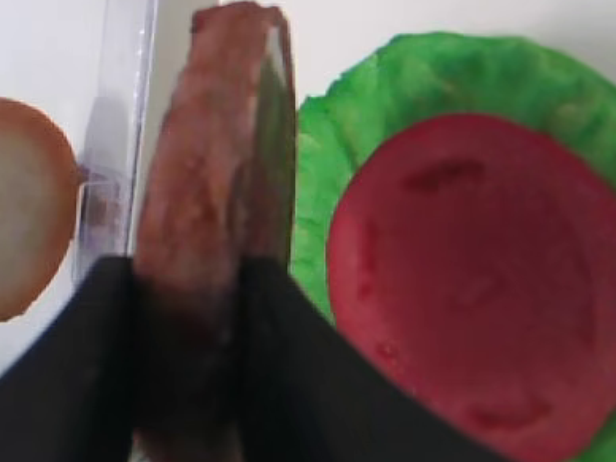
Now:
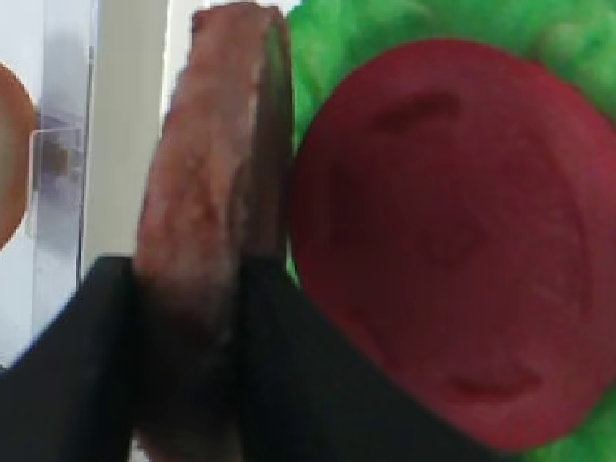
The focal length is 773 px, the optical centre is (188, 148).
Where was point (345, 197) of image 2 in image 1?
[379, 248]
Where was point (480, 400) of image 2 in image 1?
[499, 427]
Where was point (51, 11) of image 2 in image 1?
[104, 77]
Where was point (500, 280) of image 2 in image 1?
[518, 320]
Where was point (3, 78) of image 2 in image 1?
[53, 134]
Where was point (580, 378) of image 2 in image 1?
[587, 405]
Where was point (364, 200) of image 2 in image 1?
[396, 251]
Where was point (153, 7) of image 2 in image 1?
hidden
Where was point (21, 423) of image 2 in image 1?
on the gripper
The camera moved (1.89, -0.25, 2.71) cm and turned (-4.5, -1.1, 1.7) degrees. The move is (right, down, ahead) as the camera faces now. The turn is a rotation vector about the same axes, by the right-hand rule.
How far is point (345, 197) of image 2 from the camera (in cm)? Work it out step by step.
Match in image 1: (379, 248)
Lens distortion: small
With the camera's turn undone = (379, 248) rotated by (4.5, 1.1, -1.7) degrees = (395, 181)
Parallax in x = 395 - 345 = 50 px
Pixels from centre = 395 - 188 = 207 px
Depth = (focal length * move right - pixels from centre * move ahead) / parallax = (773 * 1.89 - 207 * 2.71) / 50 = (1460.97 - 560.97) / 50 = 900 / 50 = 18.0 cm
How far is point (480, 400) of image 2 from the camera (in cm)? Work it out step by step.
Match in image 1: (499, 427)
Lens distortion: small
With the camera's turn undone = (499, 427) rotated by (4.5, 1.1, -1.7) degrees = (516, 353)
Parallax in y = 353 - 400 = -47 px
Pixels from centre = 353 - 148 = 205 px
Depth = (focal length * move down - pixels from centre * move ahead) / parallax = (773 * (-0.25) - 205 * 2.71) / (-47) = (-193.25 - 555.55) / (-47) = -748.8 / (-47) = 15.9 cm
